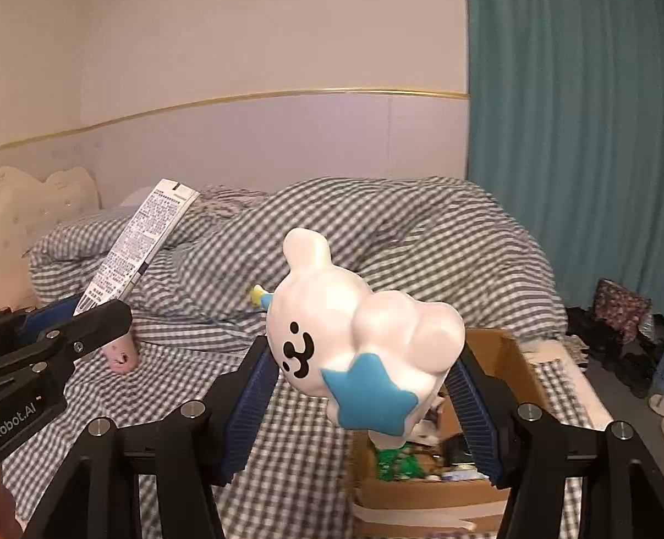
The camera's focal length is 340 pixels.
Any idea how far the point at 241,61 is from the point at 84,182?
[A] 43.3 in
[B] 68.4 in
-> [A] 43.3 in
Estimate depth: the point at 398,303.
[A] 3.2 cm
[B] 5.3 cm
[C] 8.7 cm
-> [C] 8.7 cm
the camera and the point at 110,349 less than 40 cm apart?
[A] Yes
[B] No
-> [B] No
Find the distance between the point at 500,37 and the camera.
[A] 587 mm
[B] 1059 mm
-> [B] 1059 mm
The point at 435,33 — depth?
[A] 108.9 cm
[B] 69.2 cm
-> [A] 108.9 cm
